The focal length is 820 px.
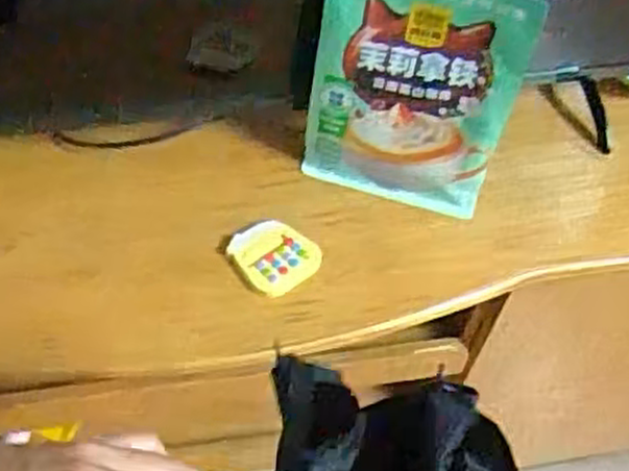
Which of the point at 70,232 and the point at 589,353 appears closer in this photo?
the point at 70,232

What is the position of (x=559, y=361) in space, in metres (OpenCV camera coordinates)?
(0.324, 0.166, 1.097)

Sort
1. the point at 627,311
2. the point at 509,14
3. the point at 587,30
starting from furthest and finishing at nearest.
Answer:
the point at 627,311
the point at 587,30
the point at 509,14

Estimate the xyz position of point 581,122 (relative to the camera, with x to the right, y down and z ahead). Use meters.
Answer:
(0.321, -0.136, 0.996)

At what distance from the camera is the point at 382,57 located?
2.611ft

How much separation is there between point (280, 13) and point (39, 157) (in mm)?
301

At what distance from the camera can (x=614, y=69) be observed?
38.82 inches

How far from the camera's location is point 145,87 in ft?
2.847

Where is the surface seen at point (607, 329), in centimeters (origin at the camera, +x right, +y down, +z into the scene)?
(36.9, 11.9, 104.6)

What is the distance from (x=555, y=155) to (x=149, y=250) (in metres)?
0.487

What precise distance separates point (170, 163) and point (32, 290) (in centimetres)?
20.1

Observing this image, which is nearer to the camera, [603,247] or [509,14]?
[509,14]

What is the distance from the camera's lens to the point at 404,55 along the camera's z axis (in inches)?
31.20

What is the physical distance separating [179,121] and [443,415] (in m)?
0.533

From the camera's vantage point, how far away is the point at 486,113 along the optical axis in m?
0.812

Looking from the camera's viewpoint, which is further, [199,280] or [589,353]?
[589,353]

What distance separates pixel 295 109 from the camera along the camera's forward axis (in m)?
0.894

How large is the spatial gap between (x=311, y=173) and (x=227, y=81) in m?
0.136

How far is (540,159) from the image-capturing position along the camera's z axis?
0.971m

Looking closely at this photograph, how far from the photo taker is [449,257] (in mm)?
864

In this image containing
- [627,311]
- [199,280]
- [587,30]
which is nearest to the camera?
[199,280]

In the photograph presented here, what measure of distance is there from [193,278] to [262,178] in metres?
0.145

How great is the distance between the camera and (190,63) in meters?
0.856
